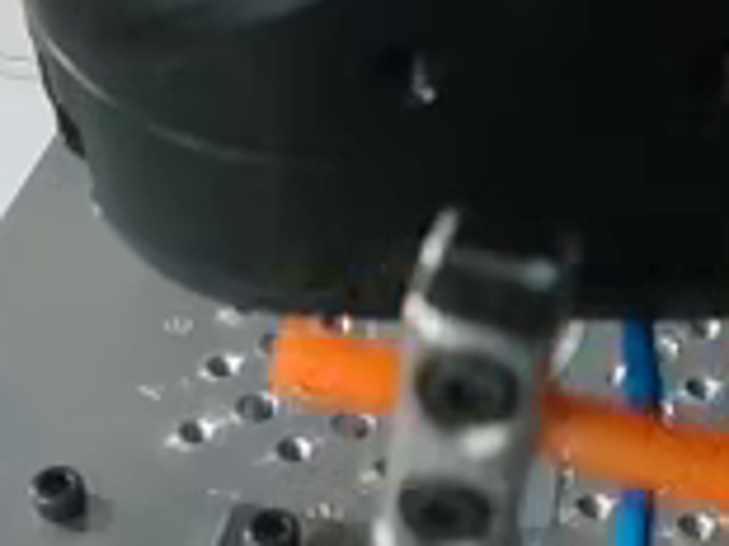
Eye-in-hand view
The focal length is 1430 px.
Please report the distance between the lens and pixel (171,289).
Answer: Around 32.0cm.
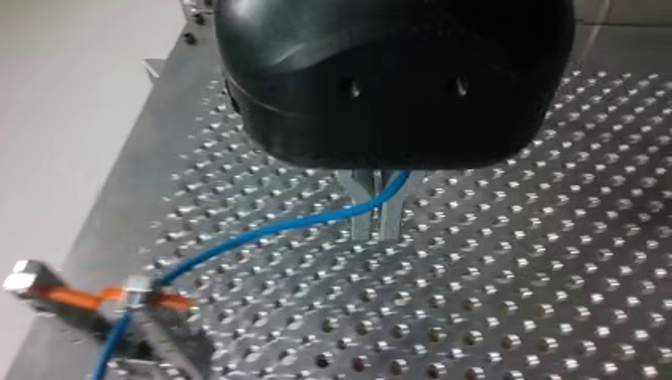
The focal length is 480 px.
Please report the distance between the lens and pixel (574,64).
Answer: Around 40.1cm.
